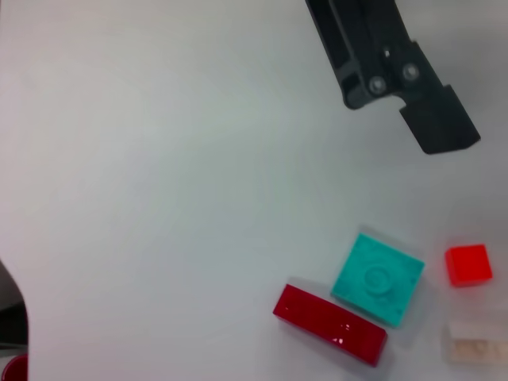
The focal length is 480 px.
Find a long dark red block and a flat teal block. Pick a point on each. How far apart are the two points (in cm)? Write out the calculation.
Long dark red block: at (330, 323), depth: about 21.0 cm
Flat teal block: at (377, 278), depth: about 21.5 cm
Offset across the image: about 2.9 cm
Depth offset = 21.5 - 21.0 = 0.5 cm
Straight-line distance = sqrt(offset across the image^2 + depth offset^2) = sqrt(2.9^2 + 0.5^2) = 2.9 cm
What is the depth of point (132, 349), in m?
0.222
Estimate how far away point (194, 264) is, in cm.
23.5
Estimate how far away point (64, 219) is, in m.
0.250
